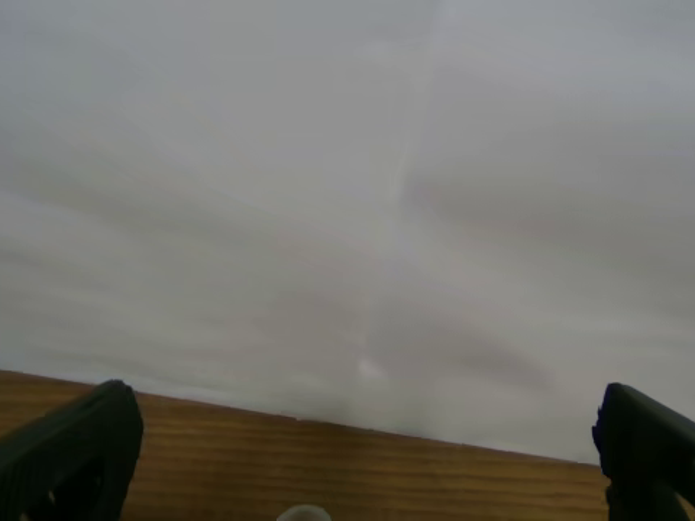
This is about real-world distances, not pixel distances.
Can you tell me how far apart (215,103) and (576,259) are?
195mm

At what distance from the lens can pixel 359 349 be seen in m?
0.28

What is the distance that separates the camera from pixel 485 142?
0.22 metres

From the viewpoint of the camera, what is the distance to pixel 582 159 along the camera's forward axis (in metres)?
0.22

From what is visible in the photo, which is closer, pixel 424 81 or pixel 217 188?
pixel 424 81

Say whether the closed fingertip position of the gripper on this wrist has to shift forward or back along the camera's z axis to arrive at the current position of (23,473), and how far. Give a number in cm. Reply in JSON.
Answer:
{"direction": "back", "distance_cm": 3.0}

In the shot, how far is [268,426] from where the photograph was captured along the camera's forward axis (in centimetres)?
30.6

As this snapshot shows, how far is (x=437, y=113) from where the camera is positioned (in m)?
0.21

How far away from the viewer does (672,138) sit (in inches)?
8.19

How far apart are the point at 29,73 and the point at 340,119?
5.64 inches

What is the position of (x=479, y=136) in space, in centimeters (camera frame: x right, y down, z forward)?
(6.1, -5.7, 21.6)

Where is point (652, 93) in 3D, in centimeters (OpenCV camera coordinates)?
(13.2, -7.3, 20.0)

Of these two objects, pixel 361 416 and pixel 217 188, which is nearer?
pixel 217 188

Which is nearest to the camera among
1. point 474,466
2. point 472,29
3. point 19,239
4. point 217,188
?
point 472,29

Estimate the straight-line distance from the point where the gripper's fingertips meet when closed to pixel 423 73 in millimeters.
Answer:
158

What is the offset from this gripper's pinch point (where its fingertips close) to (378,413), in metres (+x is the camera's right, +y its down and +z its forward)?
(0.016, 0.067, 0.205)

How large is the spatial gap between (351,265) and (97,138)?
13.9 centimetres

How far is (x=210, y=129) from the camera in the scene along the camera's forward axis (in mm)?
226

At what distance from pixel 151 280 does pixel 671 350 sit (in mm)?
302

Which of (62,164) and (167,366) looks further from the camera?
(167,366)

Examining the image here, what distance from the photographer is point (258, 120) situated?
22.2 cm

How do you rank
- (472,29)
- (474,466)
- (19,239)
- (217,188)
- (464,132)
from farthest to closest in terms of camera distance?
(474,466) → (19,239) → (217,188) → (464,132) → (472,29)

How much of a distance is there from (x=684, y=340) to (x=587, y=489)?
0.366 feet

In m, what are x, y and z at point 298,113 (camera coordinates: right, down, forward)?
(-0.022, -0.067, 0.219)

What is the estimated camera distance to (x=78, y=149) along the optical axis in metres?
0.24

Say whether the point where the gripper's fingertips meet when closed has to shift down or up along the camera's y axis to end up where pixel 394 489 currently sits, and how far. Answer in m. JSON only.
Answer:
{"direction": "down", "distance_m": 0.105}

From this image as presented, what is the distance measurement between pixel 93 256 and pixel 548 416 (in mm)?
287
